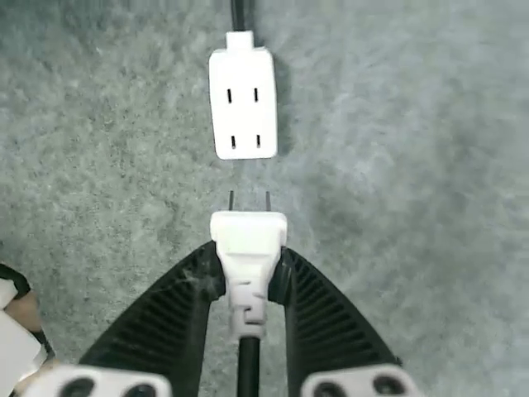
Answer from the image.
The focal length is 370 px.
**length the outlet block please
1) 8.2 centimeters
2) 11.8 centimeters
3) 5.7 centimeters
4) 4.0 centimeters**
3)

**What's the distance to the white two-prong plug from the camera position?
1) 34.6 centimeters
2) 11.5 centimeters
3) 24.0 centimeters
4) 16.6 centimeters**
2)

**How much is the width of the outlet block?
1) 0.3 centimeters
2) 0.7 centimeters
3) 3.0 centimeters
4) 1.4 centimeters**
3)

